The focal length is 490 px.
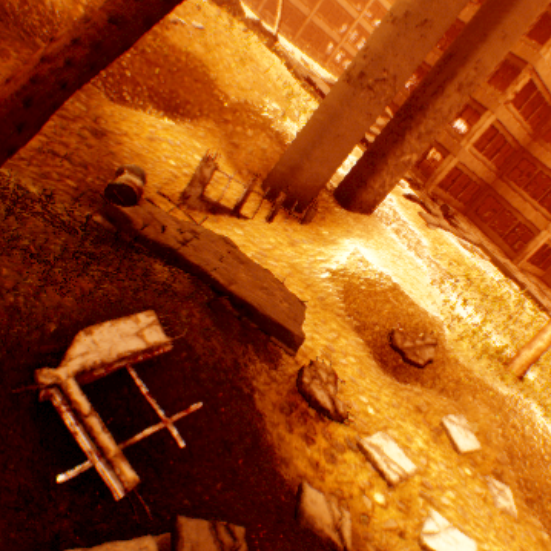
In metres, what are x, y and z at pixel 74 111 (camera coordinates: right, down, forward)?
(-4.51, -3.84, 12.28)

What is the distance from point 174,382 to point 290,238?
8887 mm

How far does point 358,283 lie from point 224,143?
7.51 meters

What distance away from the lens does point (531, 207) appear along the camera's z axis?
2729 centimetres

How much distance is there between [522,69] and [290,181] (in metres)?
17.4

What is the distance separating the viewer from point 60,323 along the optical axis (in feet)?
17.9

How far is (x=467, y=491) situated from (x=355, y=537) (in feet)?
12.0

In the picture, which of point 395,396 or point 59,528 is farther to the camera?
point 395,396

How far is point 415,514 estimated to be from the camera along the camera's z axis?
7.55 metres

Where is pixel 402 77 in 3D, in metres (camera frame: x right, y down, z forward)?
(3.87, -5.94, 14.13)

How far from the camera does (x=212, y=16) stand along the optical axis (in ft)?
65.6

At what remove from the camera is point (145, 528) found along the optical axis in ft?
14.9

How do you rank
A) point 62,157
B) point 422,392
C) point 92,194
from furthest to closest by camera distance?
point 422,392 > point 62,157 > point 92,194

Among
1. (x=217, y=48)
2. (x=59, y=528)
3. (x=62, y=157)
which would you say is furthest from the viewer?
(x=217, y=48)

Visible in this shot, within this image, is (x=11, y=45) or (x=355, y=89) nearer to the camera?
(x=11, y=45)

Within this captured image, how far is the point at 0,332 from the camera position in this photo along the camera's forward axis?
16.4ft

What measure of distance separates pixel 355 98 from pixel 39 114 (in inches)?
444

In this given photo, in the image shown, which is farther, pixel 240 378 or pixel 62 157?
pixel 62 157

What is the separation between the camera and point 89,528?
4.38 metres

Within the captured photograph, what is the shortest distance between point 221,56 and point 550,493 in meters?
17.6

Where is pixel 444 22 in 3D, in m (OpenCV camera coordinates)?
(4.88, -7.28, 13.31)

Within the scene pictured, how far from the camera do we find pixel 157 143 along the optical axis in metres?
14.0

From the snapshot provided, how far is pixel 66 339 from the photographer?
5.20m
